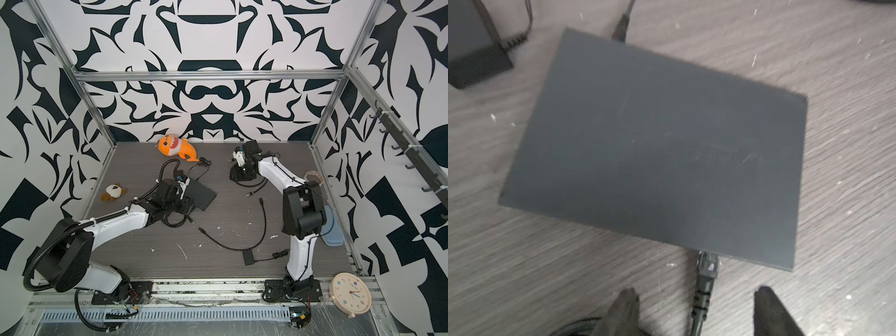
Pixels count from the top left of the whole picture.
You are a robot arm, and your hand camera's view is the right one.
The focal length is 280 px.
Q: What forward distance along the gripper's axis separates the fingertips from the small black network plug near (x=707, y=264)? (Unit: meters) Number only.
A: 0.05
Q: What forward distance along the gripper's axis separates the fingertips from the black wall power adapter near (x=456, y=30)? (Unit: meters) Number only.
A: 0.11
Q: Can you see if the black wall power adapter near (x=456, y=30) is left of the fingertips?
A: Yep
